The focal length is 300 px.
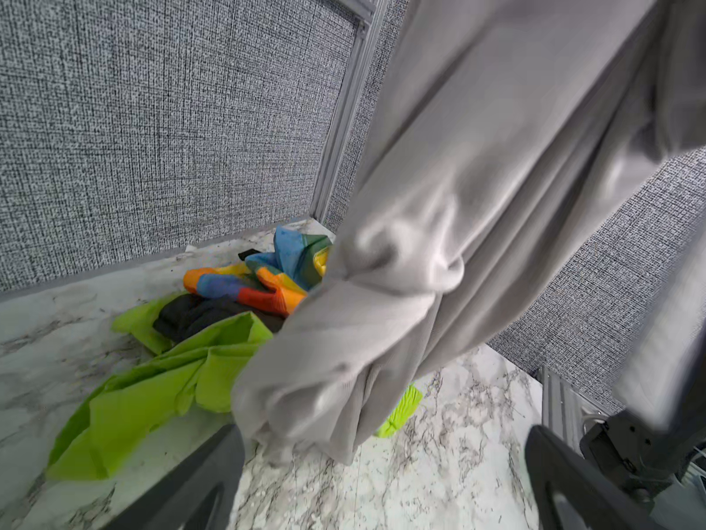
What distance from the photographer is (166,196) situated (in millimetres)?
551

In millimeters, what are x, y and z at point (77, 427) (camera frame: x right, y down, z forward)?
(-239, 134, 283)

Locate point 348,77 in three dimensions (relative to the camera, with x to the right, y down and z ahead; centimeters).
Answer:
(-0.6, -42.8, 73.6)

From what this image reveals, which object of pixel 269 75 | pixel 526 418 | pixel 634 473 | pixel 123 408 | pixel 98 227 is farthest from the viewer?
pixel 269 75

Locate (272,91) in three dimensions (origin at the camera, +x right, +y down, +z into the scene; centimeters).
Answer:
(-15.5, -32.1, 61.3)

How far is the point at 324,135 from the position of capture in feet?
2.605

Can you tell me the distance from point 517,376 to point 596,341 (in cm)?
19.1

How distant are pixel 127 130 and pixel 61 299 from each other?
23.2 cm

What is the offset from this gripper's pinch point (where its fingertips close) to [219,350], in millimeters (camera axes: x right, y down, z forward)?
(-137, 25, 208)

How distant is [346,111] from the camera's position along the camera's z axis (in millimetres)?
765

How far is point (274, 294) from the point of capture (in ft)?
1.253

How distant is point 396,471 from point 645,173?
0.399 meters

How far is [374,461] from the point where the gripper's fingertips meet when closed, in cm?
34.9

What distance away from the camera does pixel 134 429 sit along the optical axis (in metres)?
0.273

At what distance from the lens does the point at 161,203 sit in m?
0.549

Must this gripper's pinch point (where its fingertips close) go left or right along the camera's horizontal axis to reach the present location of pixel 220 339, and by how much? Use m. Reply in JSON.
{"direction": "left", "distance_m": 0.147}

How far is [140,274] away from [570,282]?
2.681 feet

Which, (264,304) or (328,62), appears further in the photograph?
(328,62)

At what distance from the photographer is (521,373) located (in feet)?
2.068

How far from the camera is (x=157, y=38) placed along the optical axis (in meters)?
0.434

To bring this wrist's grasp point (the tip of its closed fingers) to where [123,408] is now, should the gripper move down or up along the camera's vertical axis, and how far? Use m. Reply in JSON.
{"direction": "down", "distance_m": 0.061}

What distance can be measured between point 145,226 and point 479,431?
653 mm

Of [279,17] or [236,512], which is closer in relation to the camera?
[236,512]

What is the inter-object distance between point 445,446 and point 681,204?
1.900 ft

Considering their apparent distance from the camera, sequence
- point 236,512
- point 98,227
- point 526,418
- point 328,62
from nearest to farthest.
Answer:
1. point 236,512
2. point 98,227
3. point 526,418
4. point 328,62

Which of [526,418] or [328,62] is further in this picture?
[328,62]

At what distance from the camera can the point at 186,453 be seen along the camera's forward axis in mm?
335
